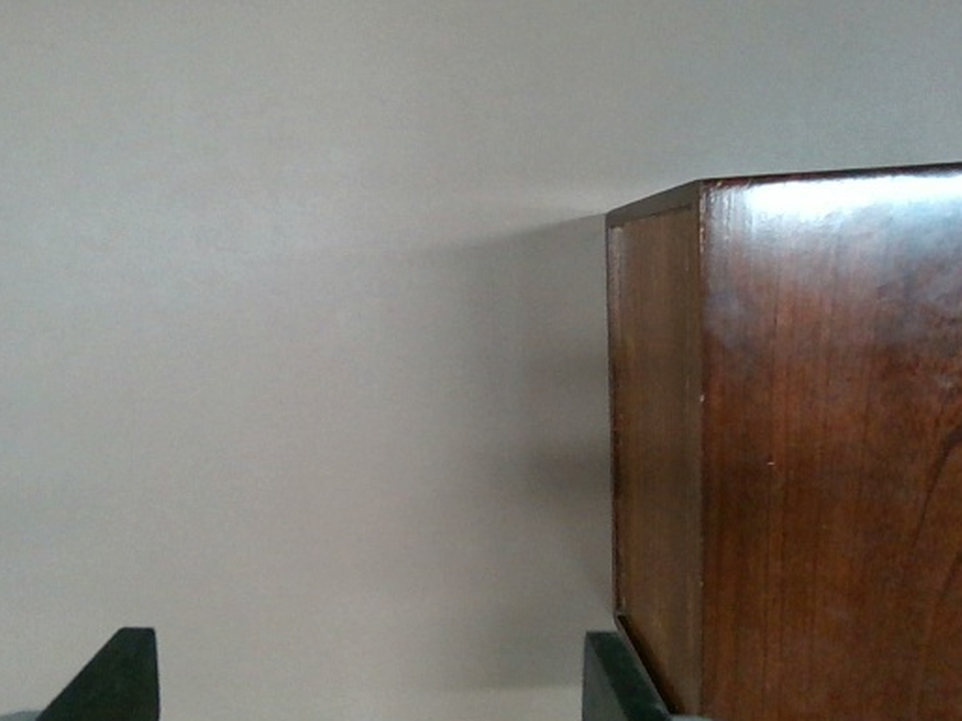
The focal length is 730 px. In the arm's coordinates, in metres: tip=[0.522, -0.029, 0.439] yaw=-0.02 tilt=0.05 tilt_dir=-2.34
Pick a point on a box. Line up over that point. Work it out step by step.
Box: pixel (822, 465)
Going straight down, the gripper lands at: (422, 404)
Error right in the picture: about 0.222 m
Error up in the picture: about -0.007 m
Picture right, in the arm's axes = (cos(yaw), sin(yaw)) = (cos(-0.02), sin(-0.02)) = (1.000, -0.020)
Picture up, in the arm's axes = (-sin(yaw), cos(yaw)) = (0.020, 1.000)
Move = error right * picture right + error up * picture up = 0.222 * (1.000, -0.020) + (-0.007) * (0.020, 1.000) = (0.222, -0.011) m
Goal = tip + move = (0.522, -0.029) + (0.222, -0.011) = (0.744, -0.040) m
Distance to move = sqrt(0.222^2 + (-0.011)^2) = 0.222 m
Already lined up (within 0.02 m)? 0.222 >= 0.02, so no
